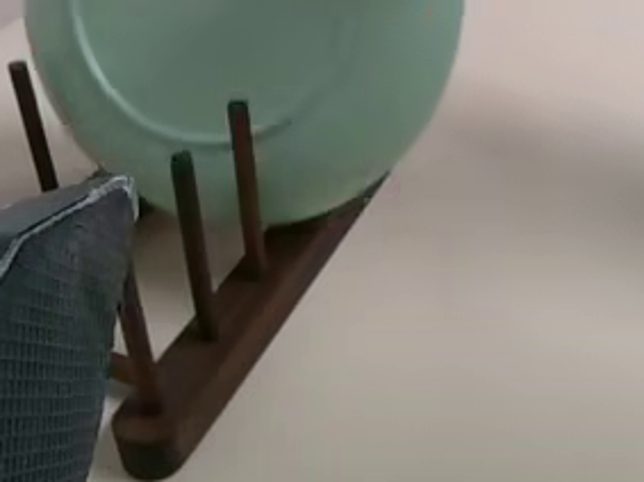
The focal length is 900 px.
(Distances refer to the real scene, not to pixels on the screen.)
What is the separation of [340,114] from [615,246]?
0.407 feet

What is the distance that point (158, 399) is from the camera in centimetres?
28.6

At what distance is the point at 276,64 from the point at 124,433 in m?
0.138

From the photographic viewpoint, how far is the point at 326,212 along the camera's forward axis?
365mm

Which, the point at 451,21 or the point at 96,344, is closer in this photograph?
the point at 96,344

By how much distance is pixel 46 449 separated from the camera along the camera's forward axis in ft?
0.259

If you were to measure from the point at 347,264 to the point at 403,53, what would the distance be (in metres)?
0.087

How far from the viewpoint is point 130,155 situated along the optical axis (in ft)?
1.123

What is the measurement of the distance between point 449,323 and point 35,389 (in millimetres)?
264

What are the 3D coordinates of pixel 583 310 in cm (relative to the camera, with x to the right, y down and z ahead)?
(9.6, 2.6, 33.1)

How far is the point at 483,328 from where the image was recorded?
32.7 centimetres

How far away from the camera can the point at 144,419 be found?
0.932 ft

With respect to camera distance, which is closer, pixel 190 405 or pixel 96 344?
pixel 96 344

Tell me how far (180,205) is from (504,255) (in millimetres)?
132

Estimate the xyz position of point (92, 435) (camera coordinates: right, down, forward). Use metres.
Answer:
(-0.022, 0.019, 0.091)

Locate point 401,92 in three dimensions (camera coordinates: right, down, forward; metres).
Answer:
(0.030, -0.057, 0.338)

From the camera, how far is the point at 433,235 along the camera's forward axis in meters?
0.372

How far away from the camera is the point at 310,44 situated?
32.5cm

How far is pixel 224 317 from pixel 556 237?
0.140m

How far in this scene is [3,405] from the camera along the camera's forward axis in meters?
0.072
